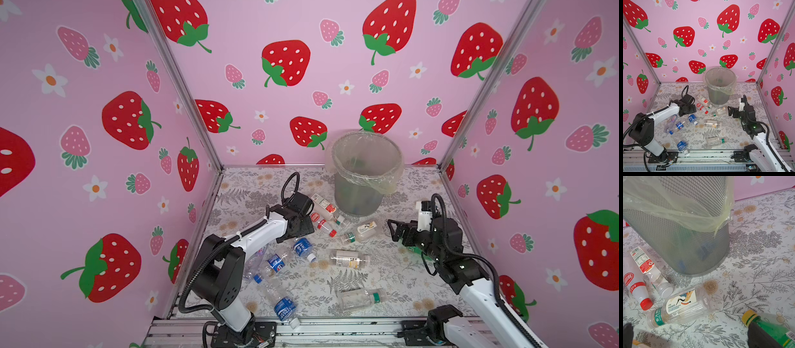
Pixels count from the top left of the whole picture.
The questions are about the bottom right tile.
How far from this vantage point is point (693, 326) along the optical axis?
0.914ft

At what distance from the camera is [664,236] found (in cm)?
20.5

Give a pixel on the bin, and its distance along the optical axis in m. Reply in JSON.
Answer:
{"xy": [678, 237], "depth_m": 0.213}

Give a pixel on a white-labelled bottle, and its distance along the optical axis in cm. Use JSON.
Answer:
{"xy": [680, 304], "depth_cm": 24.7}

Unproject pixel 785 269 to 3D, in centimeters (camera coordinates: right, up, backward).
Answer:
(17.6, -1.6, -30.9)

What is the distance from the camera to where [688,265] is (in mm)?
296

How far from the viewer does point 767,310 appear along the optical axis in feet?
0.884

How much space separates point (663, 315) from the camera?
0.848ft

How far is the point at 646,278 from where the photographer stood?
1.079 ft

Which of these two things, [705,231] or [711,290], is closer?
[705,231]

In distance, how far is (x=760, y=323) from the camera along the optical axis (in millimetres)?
231

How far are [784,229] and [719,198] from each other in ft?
0.833

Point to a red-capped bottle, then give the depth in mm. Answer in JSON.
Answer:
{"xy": [635, 286], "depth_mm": 326}

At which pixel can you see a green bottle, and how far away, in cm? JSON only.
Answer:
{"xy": [782, 338], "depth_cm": 19.5}

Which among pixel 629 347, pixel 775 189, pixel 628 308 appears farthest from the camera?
pixel 775 189

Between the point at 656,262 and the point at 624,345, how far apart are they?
380mm

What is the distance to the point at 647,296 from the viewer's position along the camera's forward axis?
1.069 feet

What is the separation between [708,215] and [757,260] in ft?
0.693

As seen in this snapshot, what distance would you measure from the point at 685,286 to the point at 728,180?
0.848 ft

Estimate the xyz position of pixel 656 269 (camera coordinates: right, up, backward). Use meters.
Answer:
(-0.161, -0.023, -0.339)

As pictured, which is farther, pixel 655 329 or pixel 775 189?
pixel 775 189
